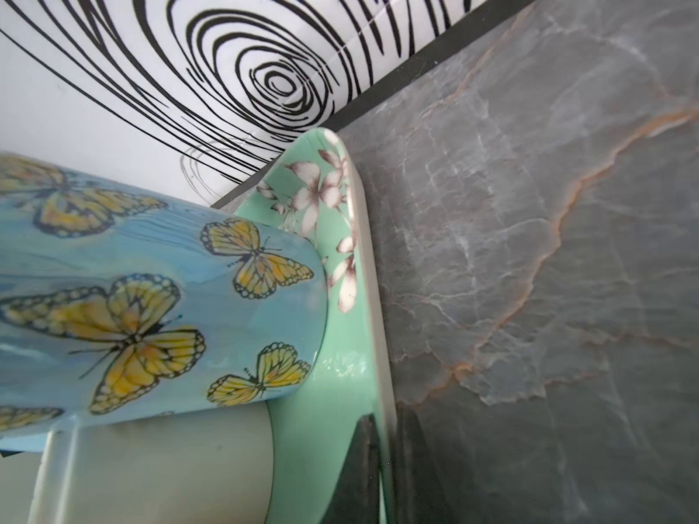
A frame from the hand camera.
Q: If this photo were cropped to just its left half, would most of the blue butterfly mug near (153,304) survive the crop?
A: yes
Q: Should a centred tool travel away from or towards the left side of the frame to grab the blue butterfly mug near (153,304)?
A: towards
